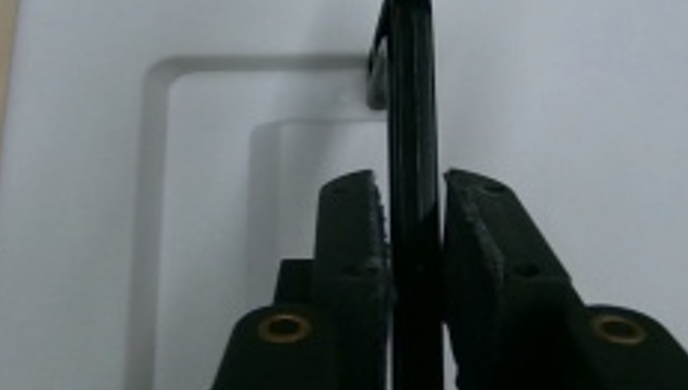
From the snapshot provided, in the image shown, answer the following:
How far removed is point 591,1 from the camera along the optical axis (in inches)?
5.59

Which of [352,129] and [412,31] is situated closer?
[412,31]

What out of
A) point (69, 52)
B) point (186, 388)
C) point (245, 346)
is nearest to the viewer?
point (245, 346)

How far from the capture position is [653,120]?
13.2cm

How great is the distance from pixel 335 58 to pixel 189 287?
0.059 meters

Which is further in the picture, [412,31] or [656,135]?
[656,135]

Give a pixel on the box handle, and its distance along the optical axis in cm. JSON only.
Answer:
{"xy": [409, 105], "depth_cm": 10.1}

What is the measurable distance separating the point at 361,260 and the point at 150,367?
6.9 cm

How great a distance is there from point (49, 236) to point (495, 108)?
0.098 meters

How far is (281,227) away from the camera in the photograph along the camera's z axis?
0.137 metres

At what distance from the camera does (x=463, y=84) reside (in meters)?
0.139

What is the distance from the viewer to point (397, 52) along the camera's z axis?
10.5 cm

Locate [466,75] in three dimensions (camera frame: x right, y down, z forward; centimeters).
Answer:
(2.7, -2.6, 14.0)

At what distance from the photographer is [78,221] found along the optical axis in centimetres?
13.7

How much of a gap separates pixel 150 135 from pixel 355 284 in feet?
0.275

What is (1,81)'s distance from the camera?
1.001ft

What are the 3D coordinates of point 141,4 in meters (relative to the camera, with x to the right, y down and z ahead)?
(-0.047, -0.045, 0.151)

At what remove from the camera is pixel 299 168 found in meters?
0.140
